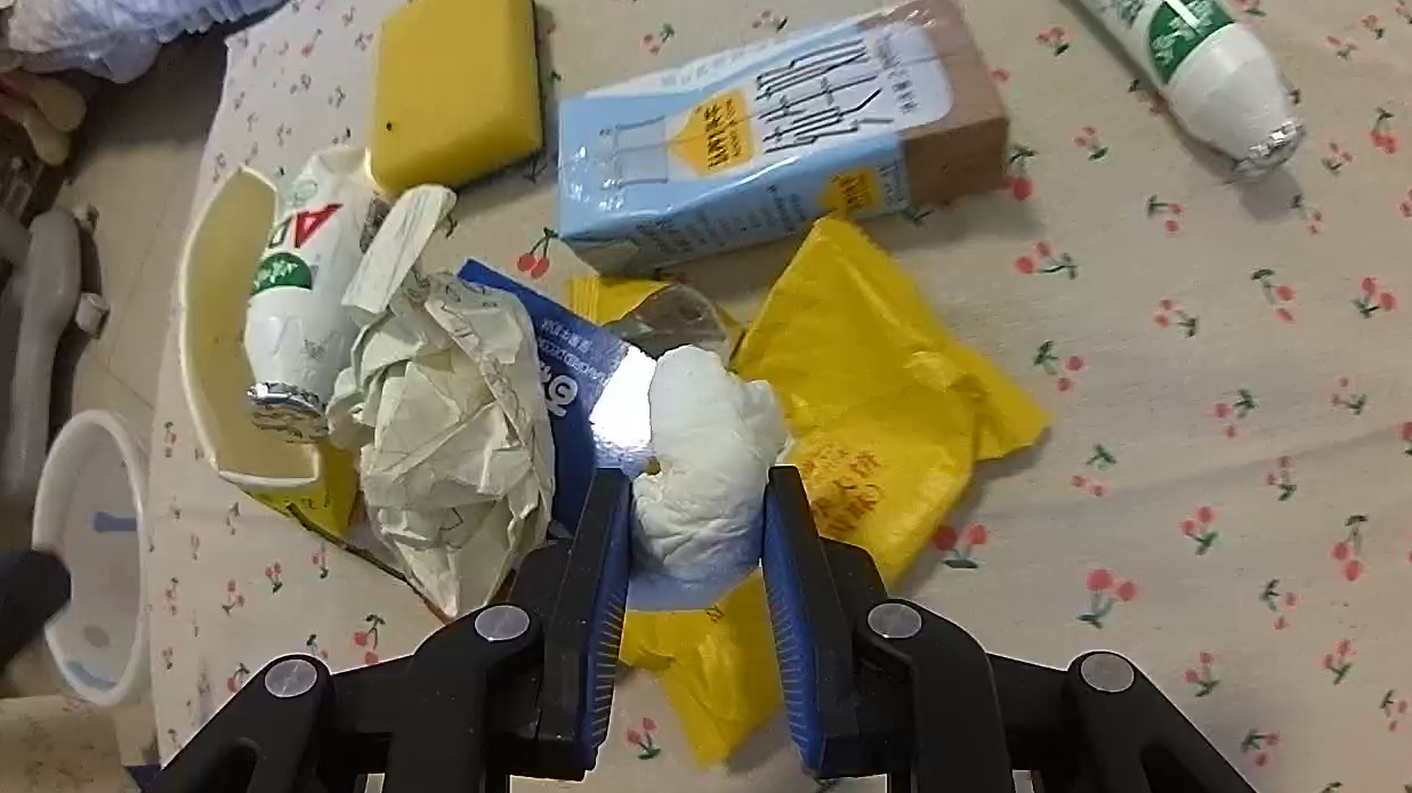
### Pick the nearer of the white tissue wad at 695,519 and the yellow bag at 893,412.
the white tissue wad

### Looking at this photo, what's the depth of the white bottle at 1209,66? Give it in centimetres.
approximately 15 cm

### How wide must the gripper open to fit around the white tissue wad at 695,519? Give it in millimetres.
approximately 21 mm

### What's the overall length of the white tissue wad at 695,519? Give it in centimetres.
approximately 4 cm

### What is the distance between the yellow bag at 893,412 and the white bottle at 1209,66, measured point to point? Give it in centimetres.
approximately 13 cm

